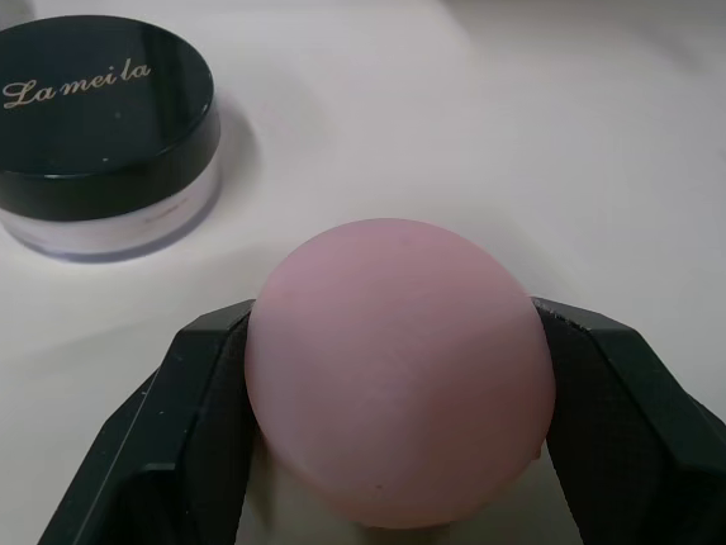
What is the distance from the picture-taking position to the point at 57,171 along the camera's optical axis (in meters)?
0.096

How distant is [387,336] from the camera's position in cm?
8.2

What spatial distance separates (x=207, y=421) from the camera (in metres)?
0.065

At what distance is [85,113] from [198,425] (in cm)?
7.8

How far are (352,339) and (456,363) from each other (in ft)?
0.056

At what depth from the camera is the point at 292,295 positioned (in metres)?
0.088

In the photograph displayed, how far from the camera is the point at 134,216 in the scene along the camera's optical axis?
0.362 ft

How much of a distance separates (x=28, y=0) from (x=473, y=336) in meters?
0.193

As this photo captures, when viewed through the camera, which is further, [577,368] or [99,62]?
[99,62]

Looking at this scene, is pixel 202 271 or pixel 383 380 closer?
pixel 383 380

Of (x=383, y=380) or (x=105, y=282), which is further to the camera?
(x=105, y=282)

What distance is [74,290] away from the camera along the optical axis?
11.9 centimetres

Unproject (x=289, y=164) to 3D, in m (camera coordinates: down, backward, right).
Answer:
(-0.033, -0.152, -0.023)

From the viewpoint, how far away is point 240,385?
0.083 metres

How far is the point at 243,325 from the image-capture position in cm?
8.5

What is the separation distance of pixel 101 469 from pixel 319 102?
13.7 centimetres

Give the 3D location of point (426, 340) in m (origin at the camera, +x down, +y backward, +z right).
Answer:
(0.011, -0.082, 0.010)

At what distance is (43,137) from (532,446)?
10.9 centimetres

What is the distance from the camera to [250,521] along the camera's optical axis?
0.292 ft

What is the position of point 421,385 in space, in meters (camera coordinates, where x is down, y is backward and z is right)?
(0.018, -0.078, 0.009)

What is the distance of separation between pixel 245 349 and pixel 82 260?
61mm
